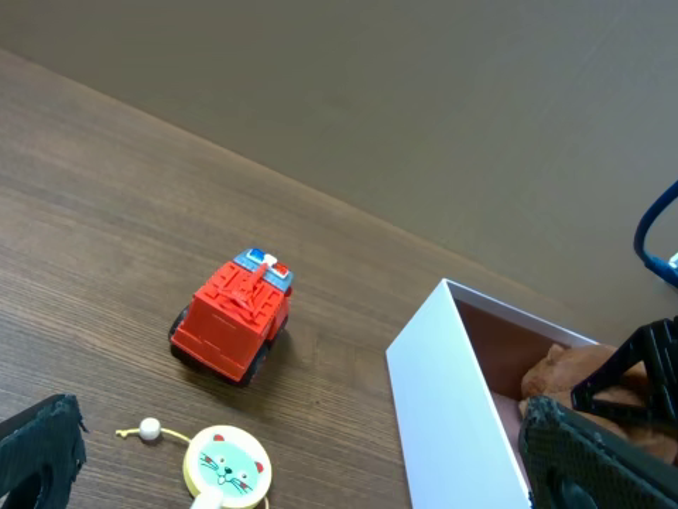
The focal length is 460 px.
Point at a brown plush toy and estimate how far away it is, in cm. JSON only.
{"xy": [571, 365], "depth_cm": 36.8}
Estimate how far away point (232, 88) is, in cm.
56.3
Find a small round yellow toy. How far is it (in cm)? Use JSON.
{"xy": [225, 460], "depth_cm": 25.7}
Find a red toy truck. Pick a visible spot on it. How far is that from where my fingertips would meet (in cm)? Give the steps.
Where the fingertips would meet: at (298, 418), depth ≈ 9.5 cm
Red toy truck: at (228, 325), depth ≈ 27.0 cm
Ahead = object depth − fingertip depth = 27.0 − 9.5 = 17.5 cm
Right of the fingertips ≈ -4.3 cm
Down from the fingertips ≈ 0.7 cm
Straight-line distance = √(ahead² + right² + down²) = √(17.5² + (-4.3)² + 0.7²) = 18.0 cm
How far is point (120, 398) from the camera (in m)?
0.267
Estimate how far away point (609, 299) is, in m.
0.699
